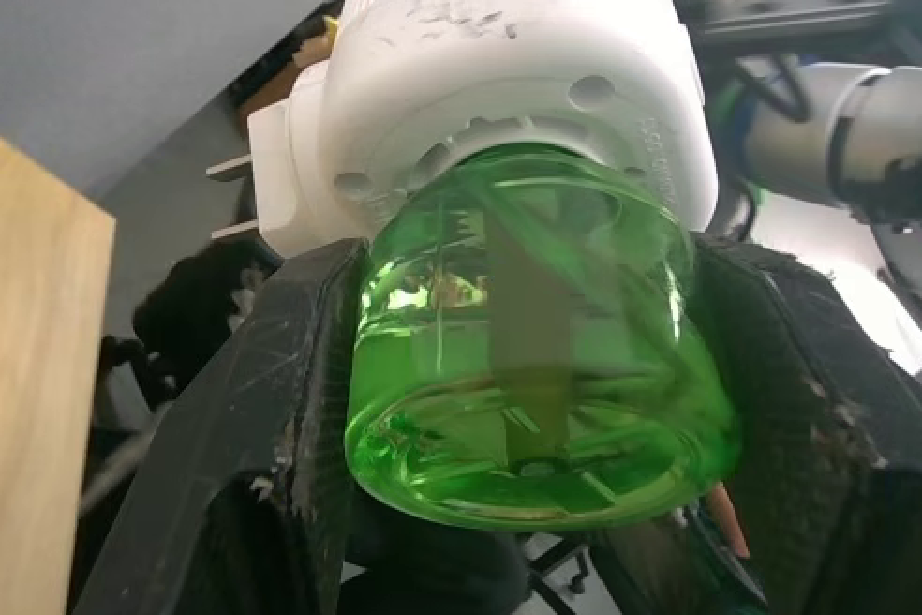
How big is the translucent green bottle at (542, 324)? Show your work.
Real size ≈ 4.3 cm
Opposite edges: (542, 149), (542, 527)
Size in pixels = 527 − 149 = 378 px
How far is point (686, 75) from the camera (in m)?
0.096
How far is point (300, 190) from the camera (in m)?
0.123
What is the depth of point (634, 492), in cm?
7.9
